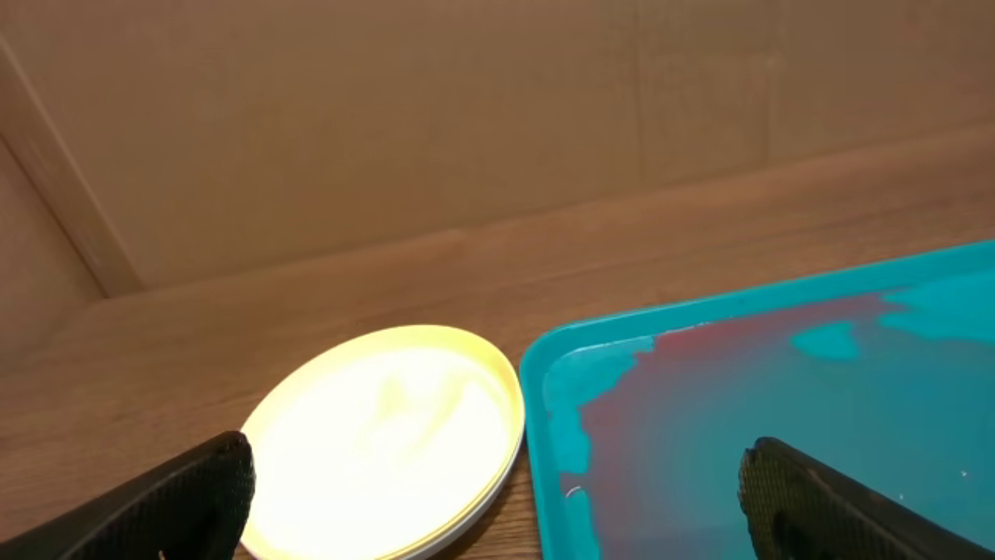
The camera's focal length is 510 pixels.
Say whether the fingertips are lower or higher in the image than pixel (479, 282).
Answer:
lower
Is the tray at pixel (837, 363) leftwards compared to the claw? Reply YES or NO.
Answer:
NO
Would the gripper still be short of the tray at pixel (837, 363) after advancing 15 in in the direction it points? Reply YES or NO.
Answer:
NO
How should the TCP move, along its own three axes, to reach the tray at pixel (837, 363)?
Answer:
right: 8.1 in, down: 4.2 in, forward: 7.2 in
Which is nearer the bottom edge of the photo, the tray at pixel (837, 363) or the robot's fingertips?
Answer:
the robot's fingertips
